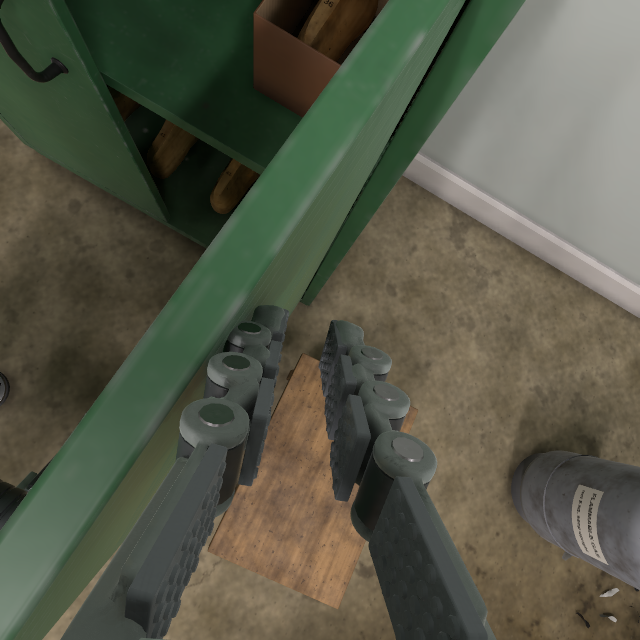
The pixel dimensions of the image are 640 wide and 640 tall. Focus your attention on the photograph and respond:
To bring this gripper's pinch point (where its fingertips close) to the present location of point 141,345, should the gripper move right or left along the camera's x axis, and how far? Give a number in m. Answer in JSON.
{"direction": "left", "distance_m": 0.042}

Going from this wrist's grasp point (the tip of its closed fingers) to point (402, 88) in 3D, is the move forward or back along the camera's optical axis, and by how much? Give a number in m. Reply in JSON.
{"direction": "forward", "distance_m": 0.028}

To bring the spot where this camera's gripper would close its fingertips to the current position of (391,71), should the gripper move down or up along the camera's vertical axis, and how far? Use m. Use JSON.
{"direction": "up", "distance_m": 0.098}

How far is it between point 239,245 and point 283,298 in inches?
6.68

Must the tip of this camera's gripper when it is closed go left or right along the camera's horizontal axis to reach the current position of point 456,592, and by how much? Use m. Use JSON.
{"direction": "right", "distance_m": 0.028}

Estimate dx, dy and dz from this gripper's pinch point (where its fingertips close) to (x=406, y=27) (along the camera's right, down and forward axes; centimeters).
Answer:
(3.6, -11.5, -0.9)

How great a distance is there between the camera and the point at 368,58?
0.135 m

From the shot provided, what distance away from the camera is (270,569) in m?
0.670

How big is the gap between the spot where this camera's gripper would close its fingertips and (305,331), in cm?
85.7

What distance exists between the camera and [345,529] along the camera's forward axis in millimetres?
699

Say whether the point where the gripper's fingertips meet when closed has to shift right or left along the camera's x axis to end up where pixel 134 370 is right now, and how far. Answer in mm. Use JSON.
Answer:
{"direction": "left", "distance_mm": 44}

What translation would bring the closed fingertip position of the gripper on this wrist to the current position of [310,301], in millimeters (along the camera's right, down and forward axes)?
(-16, -57, 777)

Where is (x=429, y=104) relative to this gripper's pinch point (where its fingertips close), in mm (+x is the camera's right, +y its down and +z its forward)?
(82, -164, 132)

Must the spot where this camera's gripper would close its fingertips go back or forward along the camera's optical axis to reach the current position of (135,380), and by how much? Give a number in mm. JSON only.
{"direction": "back", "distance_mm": 41}

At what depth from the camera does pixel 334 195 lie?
0.180m

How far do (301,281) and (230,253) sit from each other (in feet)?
0.925

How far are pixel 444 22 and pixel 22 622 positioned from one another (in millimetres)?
249

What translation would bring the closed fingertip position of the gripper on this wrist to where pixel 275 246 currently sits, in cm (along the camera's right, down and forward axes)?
(-0.7, -3.7, -2.8)

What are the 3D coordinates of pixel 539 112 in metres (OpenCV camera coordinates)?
(0.417, -0.394, 0.772)

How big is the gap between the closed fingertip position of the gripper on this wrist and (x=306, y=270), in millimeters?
218
